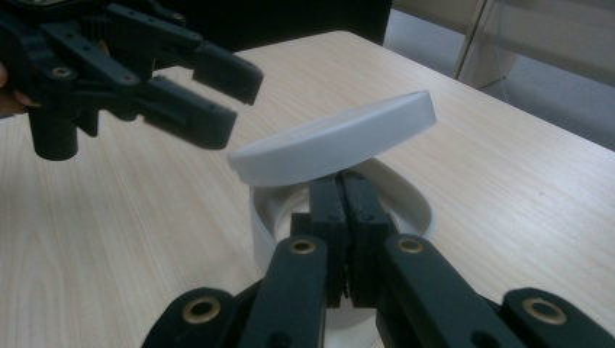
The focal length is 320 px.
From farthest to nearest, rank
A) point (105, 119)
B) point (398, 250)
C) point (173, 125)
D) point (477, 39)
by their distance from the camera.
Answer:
point (477, 39), point (105, 119), point (173, 125), point (398, 250)

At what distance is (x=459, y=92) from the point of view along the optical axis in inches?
17.56

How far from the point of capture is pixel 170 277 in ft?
0.725

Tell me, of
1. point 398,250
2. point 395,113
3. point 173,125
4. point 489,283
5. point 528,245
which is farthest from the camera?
point 528,245

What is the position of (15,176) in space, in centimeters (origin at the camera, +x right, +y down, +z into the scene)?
(-26.9, 0.2, 28.9)

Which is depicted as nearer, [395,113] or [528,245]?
[395,113]

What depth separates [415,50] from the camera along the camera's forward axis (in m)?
2.115

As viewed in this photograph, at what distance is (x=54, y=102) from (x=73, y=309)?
0.146m

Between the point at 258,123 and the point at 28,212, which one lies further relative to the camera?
the point at 258,123

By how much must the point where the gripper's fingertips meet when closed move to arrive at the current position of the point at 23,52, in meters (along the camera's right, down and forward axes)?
(-0.115, -0.052, 0.006)

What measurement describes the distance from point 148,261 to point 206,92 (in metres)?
0.255

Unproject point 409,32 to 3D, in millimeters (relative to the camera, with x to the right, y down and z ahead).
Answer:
(752, -1032, 2293)

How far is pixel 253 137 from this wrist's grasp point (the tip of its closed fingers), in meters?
0.249

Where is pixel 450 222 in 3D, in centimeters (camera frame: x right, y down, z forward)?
(12.2, 4.2, 26.8)

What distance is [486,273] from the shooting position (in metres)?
0.234

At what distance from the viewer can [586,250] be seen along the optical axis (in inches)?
9.99

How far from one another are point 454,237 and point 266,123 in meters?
0.229

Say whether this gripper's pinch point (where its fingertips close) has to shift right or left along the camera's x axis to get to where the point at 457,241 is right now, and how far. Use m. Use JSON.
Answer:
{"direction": "right", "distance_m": 0.113}

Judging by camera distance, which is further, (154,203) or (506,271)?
(154,203)

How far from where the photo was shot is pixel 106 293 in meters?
0.210

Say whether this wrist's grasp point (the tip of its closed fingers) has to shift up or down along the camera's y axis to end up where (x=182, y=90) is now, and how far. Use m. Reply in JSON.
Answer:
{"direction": "up", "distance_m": 0.045}

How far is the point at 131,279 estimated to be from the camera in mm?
218

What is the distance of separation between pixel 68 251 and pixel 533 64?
260.8cm

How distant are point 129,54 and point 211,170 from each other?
136mm

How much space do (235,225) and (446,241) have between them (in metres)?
0.171

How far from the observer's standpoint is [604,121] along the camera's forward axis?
1601 millimetres

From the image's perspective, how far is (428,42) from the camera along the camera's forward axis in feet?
7.027
